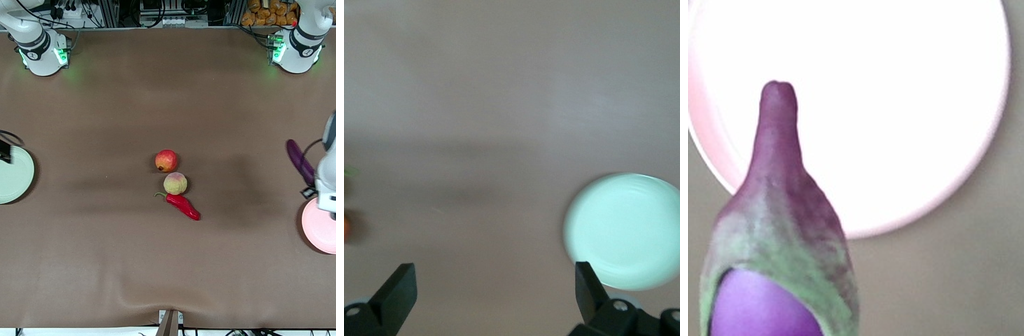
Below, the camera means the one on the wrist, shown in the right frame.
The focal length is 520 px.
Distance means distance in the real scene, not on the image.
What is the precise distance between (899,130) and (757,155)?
21.6 cm

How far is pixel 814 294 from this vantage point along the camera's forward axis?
0.339 feet

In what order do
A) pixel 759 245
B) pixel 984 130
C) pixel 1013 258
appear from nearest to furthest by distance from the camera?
pixel 759 245 < pixel 984 130 < pixel 1013 258

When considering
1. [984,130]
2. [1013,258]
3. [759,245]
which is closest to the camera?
[759,245]

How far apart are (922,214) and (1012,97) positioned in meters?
0.085

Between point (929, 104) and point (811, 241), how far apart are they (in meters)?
0.224

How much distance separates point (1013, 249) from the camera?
318 millimetres

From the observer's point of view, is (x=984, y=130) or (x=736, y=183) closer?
(x=984, y=130)

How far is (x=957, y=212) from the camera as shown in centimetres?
32.4

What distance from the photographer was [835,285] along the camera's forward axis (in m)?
0.106

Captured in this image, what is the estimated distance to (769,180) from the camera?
10.8 cm

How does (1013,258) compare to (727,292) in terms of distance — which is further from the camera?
(1013,258)

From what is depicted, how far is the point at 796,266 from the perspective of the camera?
102 mm

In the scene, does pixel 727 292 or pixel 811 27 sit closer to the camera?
pixel 727 292

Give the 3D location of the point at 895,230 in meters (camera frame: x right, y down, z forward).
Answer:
(0.025, 0.040, 0.332)

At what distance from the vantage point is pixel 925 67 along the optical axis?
31.7 cm

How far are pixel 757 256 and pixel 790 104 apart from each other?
1.41 inches

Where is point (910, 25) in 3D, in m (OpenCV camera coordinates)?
(0.031, -0.083, 0.317)

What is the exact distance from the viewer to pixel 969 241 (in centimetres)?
32.3

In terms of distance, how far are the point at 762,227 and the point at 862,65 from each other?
9.22 inches

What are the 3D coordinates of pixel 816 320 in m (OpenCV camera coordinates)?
(-0.008, 0.032, 0.105)

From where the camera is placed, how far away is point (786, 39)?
0.332 meters

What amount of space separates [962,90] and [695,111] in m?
0.167
